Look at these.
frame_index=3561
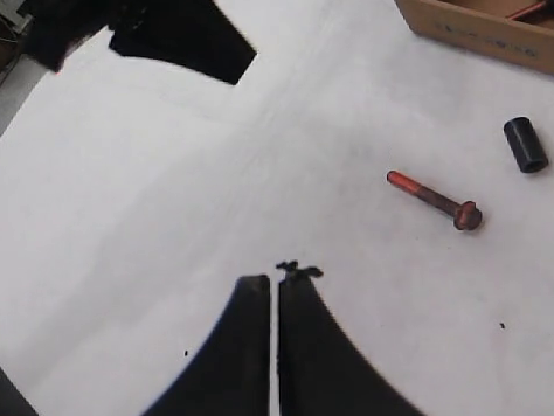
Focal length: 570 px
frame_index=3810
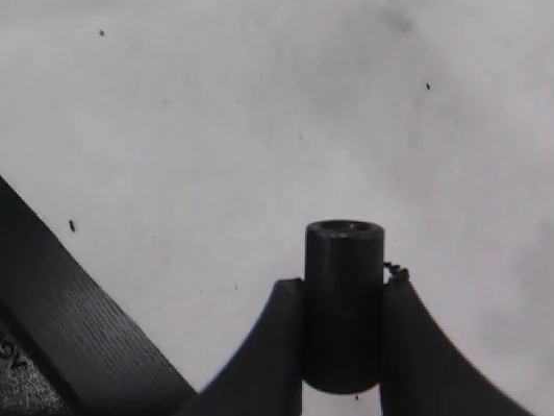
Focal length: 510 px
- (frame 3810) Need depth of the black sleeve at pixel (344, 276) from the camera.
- Around 10.5 centimeters
